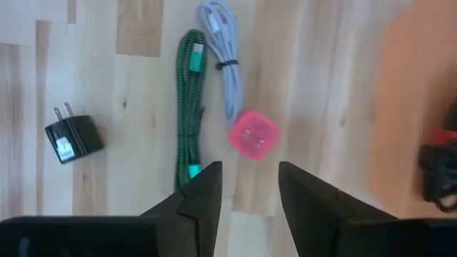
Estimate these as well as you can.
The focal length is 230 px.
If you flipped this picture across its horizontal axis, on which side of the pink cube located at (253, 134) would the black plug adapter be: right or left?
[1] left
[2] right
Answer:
1
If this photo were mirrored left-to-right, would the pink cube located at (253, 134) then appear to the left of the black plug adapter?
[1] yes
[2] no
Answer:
1
